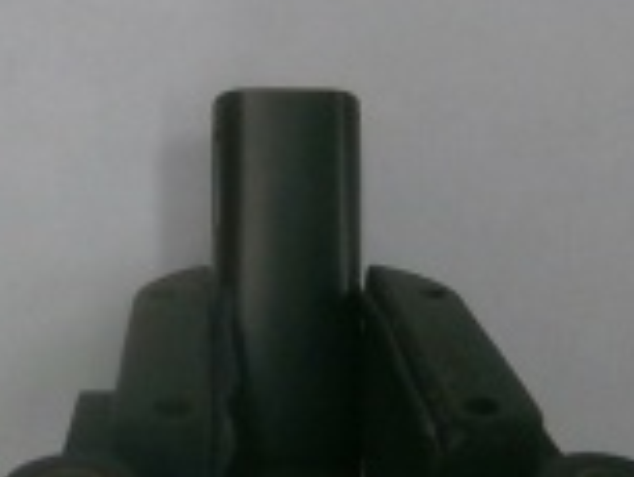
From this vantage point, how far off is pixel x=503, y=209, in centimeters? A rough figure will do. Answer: 13 centimeters
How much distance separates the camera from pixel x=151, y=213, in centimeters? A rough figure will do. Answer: 12 centimeters
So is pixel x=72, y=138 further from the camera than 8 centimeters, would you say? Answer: yep
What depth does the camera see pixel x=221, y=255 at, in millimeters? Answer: 95 millimeters
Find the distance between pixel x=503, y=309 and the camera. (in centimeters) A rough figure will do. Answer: 13 centimeters
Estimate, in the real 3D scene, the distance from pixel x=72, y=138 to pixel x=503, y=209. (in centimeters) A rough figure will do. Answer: 6 centimeters
